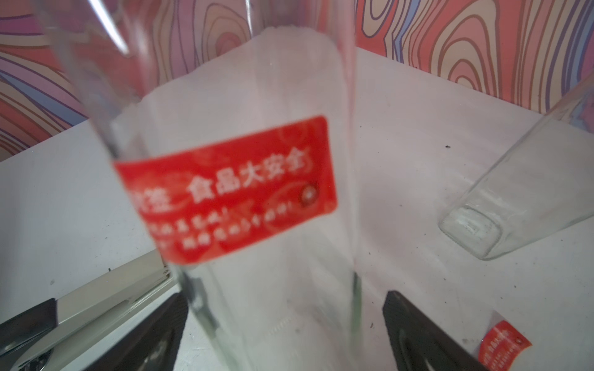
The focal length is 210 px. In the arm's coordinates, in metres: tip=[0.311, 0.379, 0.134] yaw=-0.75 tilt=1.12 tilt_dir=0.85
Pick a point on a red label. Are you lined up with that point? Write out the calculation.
Red label: pixel (504, 343)
Spot straight below the gripper: (294, 331)
Gap right in the image ≈ 0.176 m
Gap up in the image ≈ -0.007 m
Image right, in the arm's axes = (cos(yaw), sin(yaw)) = (cos(-0.75), sin(-0.75)) = (0.732, -0.682)
Image up, in the arm's axes = (-sin(yaw), cos(yaw)) = (0.682, 0.732)
Move = gap right × image right + gap up × image up = 0.176 × (0.732, -0.682) + (-0.007) × (0.682, 0.732) = (0.124, -0.125) m
Goal = tip + move = (0.311, 0.379) + (0.124, -0.125) = (0.435, 0.254) m
Distance to move = √(0.124² + (-0.125)²) = 0.176 m
Lined up (within 0.02 m)? 0.176 ≥ 0.02, so no
